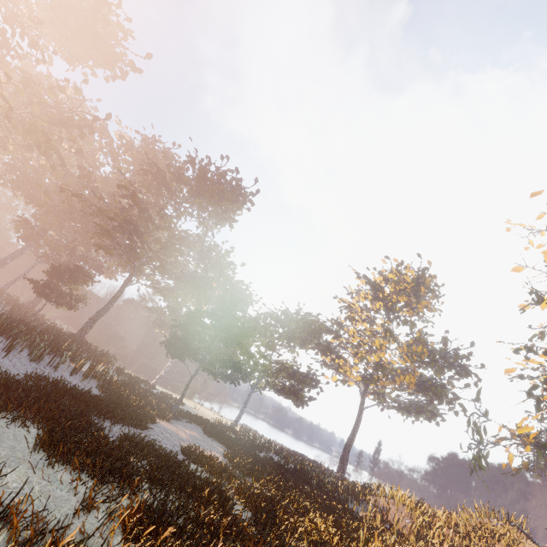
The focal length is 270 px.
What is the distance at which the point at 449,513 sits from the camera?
63.4ft

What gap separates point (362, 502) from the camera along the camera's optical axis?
733 inches

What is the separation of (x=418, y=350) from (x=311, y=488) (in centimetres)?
2213

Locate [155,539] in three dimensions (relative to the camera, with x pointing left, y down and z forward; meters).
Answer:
(2.18, 4.94, 5.08)

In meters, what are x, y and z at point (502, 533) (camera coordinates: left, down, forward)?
(-14.95, 16.95, 17.81)

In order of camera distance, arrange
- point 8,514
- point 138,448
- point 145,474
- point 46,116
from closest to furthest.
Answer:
point 8,514, point 145,474, point 138,448, point 46,116

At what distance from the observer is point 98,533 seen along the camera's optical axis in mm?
4887

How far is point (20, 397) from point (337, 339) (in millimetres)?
34950

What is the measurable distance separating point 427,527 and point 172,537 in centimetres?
2118

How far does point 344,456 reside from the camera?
37000 mm

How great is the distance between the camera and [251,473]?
1360cm

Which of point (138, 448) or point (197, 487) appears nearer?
point (197, 487)

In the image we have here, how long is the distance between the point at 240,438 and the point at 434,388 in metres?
25.3

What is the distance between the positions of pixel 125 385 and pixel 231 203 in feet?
76.2

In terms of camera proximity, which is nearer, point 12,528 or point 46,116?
point 12,528

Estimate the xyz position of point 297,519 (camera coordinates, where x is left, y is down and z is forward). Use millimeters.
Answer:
(-910, 9518, 10594)

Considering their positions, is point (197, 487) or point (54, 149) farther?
point (54, 149)

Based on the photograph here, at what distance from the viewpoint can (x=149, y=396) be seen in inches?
837

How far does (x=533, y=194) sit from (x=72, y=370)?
30.1 metres

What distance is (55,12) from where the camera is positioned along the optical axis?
28.1 metres

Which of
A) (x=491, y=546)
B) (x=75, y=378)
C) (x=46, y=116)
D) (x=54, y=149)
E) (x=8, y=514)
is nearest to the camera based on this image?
(x=8, y=514)

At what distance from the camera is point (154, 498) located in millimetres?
6359

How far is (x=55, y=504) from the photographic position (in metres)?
5.05
